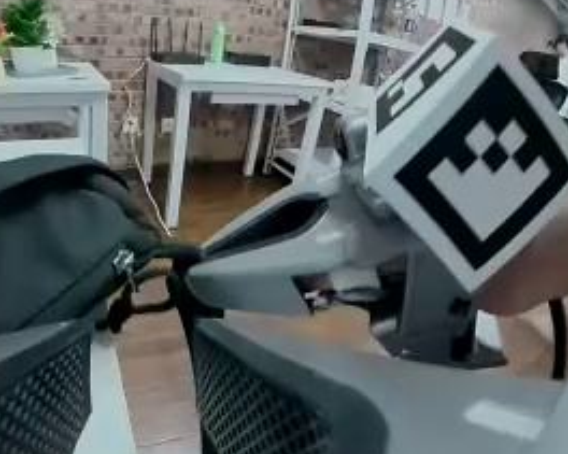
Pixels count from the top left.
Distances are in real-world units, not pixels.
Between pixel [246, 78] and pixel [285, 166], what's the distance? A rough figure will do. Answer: 3ft
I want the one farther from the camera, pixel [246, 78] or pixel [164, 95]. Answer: pixel [164, 95]
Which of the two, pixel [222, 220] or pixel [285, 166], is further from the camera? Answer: pixel [285, 166]
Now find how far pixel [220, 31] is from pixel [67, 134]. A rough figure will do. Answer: 3ft
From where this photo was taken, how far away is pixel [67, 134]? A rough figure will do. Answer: 5ft
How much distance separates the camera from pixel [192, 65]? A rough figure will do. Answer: 5ft
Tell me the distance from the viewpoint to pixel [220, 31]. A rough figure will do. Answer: 5ft
